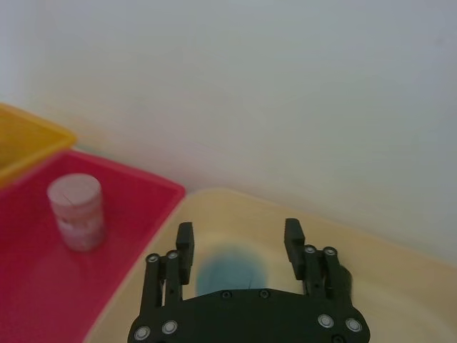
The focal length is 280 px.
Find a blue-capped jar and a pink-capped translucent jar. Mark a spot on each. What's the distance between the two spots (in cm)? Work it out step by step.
Blue-capped jar: at (228, 270), depth ≈ 33.8 cm
Pink-capped translucent jar: at (77, 211), depth ≈ 28.1 cm
Difference in the image plane ≈ 17.1 cm
Depth difference = 33.8 - 28.1 = 5.7 cm
Distance = √(difference in the image plane² + depth difference²) = √(17.1² + 5.7²) = 18.0 cm
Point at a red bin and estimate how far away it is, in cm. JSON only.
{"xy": [43, 285], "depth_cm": 28.6}
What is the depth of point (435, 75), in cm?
25.8
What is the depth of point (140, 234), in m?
0.356
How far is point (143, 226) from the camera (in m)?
0.366
